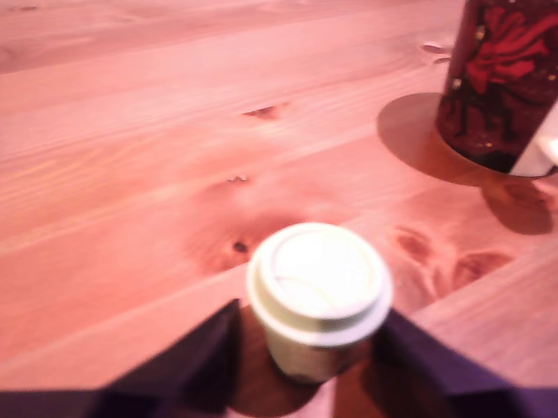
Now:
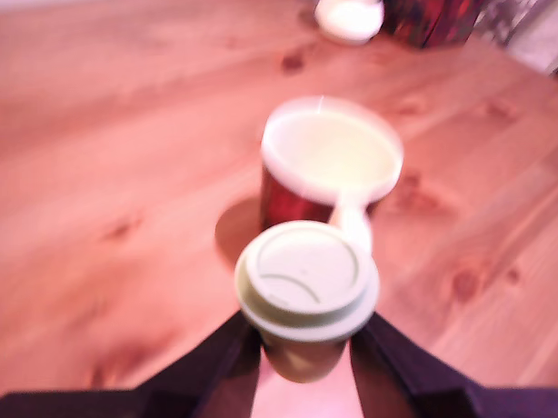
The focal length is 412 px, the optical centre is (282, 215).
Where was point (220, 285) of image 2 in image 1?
[387, 171]
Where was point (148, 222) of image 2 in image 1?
[295, 105]
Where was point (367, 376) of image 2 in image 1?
on the gripper
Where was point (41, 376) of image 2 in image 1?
[173, 233]
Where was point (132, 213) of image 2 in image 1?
[276, 97]
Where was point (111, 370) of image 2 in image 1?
[256, 238]
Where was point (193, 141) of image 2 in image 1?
[341, 41]
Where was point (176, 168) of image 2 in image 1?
[324, 63]
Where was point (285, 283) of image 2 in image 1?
moved
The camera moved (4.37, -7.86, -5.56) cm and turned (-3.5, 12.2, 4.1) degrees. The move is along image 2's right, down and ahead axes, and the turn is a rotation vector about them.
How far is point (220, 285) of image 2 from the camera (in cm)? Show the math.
Match in image 1: (387, 171)
Lens distortion: small
With the camera's turn undone = (387, 171) rotated by (3.5, -12.2, -4.1) degrees = (293, 143)
Shift in y = 143 − 285 = -142 px
Pixels from centre = 143 − 215 = -72 px
Depth = (focal length × move down − pixels from centre × move ahead) / shift = (412 × (-7.86) − (-72) × (-5.56)) / (-142) = (-3238.32 − 400.32) / (-142) = -3638.64 / (-142) = 25.6 cm
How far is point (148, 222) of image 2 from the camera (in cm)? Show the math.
Match in image 1: (295, 105)
Lens distortion: small
With the camera's turn undone = (295, 105) rotated by (3.5, -12.2, -4.1) degrees = (197, 78)
Shift in y = 78 − 222 = -144 px
Pixels from centre = 78 − 215 = -137 px
Depth = (focal length × move down − pixels from centre × move ahead) / shift = (412 × (-7.86) − (-137) × (-5.56)) / (-144) = (-3238.32 − 761.72) / (-144) = -4000.04 / (-144) = 27.8 cm
